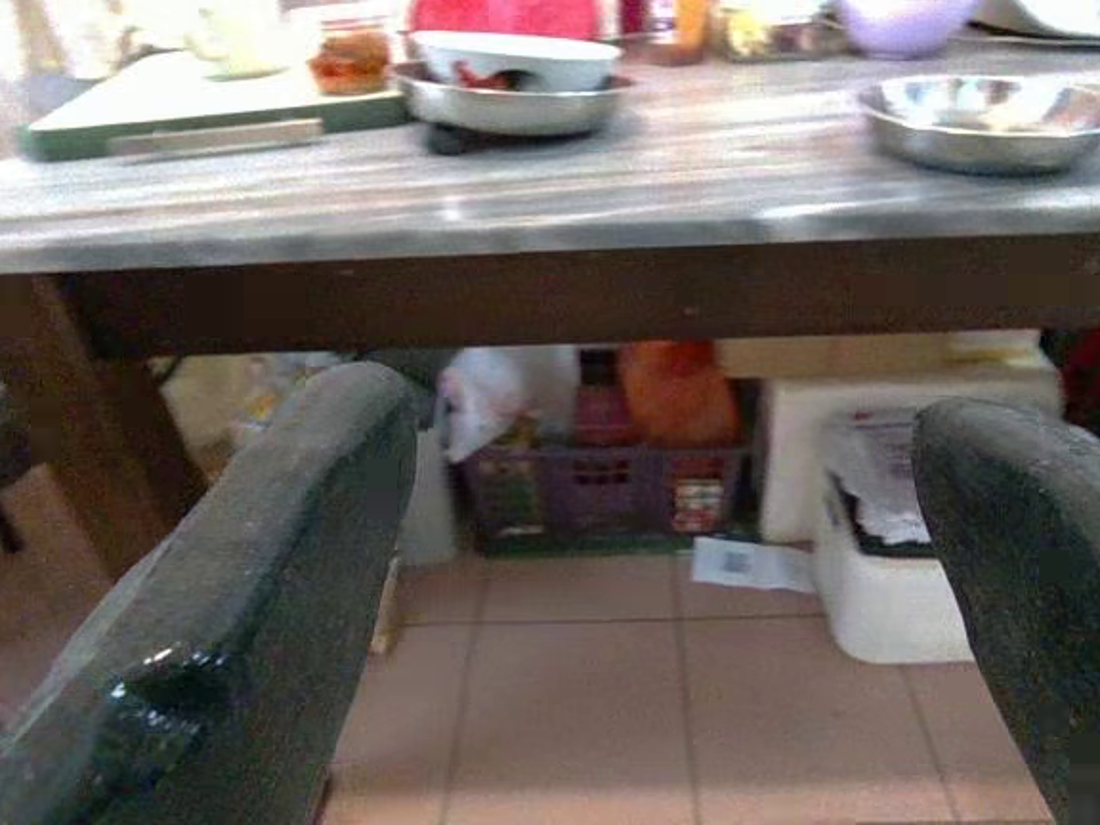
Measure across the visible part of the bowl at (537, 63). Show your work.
Physical size ≈ 13.6 cm
Endpoints: (419, 54), (613, 69)
Apparent size = √((613 - 419)² + (69 - 54)²) = 195 px
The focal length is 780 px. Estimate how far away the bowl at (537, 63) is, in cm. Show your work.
Distance from the camera = focal length · physical size / apparent size = 780 · 13.6 / 195 = 54.4 cm
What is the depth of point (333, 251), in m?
0.433
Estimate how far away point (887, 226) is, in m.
0.427
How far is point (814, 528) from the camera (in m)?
1.115
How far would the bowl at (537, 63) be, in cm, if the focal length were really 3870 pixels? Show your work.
Distance from the camera = focal length · physical size / apparent size = 3870 · 13.6 / 195 = 269.9 cm
